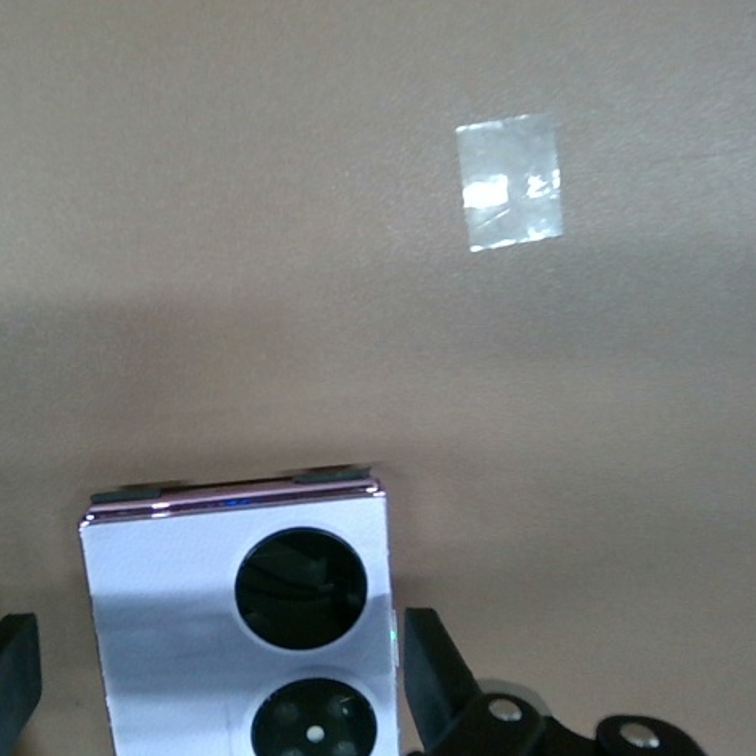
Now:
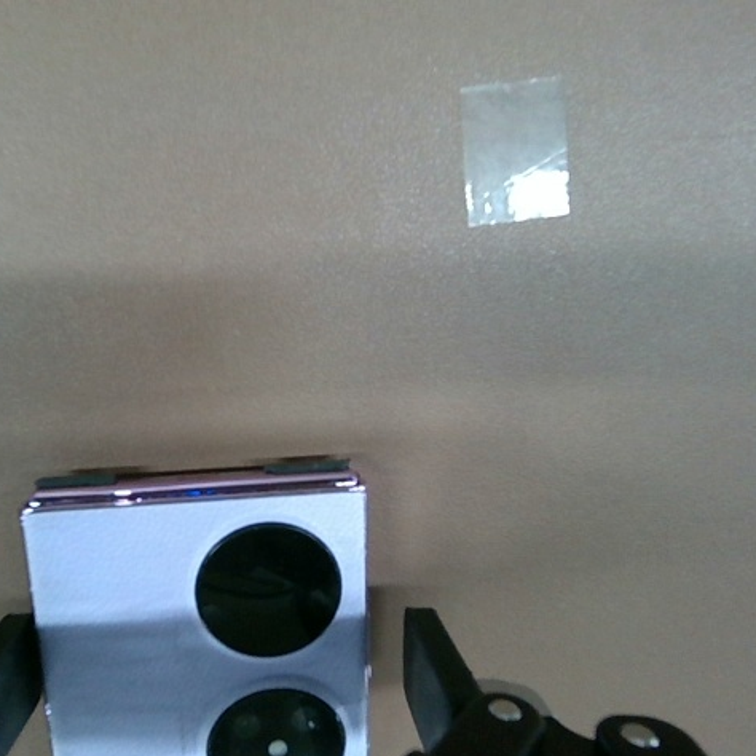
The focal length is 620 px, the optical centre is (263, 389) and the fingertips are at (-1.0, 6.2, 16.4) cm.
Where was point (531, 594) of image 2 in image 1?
[548, 589]
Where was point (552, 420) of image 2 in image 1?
[559, 424]
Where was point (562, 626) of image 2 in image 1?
[578, 619]
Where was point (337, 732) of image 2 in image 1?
[369, 718]
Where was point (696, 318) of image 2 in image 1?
[691, 324]
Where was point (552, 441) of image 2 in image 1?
[560, 444]
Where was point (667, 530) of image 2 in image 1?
[676, 524]
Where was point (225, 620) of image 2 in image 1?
[262, 616]
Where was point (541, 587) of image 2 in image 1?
[557, 582]
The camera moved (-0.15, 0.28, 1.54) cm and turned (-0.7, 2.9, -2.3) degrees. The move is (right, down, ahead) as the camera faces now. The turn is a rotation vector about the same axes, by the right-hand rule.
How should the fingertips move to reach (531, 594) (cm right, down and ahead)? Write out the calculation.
In image 1: (548, 589)
Lens distortion: small
With the camera's turn undone = (548, 589) rotated by (0.7, -2.9, 2.3) degrees = (502, 587)
Disparity in x = 502 - 531 = -29 px
Pixels from centre = 502 - 263 = 239 px
Depth = (focal length × move right - pixels from centre × move ahead) / disparity = (620 × (-0.15) - 239 × 1.54) / (-29) = (-93 - 368.06) / (-29) = -461.06 / (-29) = 15.9 cm
Right of the camera = (x - centre x) × depth / focal length = (531 - 263) × 15.9 / 620 = 6.9 cm
Down from the camera = (y - centre y) × depth / focal length = (594 - 389) × 15.9 / 620 = 5.3 cm
Offset = (right, down, depth) - fingertips = (6.9, 5.3, 15.9) - (-1.0, 6.2, 16.4) = (7.9, -0.9, -0.5) cm
Between the fingers? no
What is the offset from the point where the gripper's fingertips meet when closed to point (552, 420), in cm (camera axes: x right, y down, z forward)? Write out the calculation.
In image 1: (559, 424)
Lens distortion: small
With the camera's turn undone = (559, 424) rotated by (0.7, -2.9, 2.3) degrees = (520, 427)
Disparity in x = 520 - 552 = -32 px
Pixels from centre = 520 - 263 = 257 px
Depth = (focal length × move right - pixels from centre × move ahead) / disparity = (620 × (-0.15) - 257 × 1.54) / (-32) = (-93 - 395.78) / (-32) = -488.78 / (-32) = 15.3 cm
Right of the camera = (x - centre x) × depth / focal length = (552 - 263) × 15.3 / 620 = 7.1 cm
Down from the camera = (y - centre y) × depth / focal length = (420 - 389) × 15.3 / 620 = 0.8 cm
Offset = (right, down, depth) - fingertips = (7.1, 0.8, 15.3) - (-1.0, 6.2, 16.4) = (8.1, -5.4, -1.1) cm
Between the fingers? no
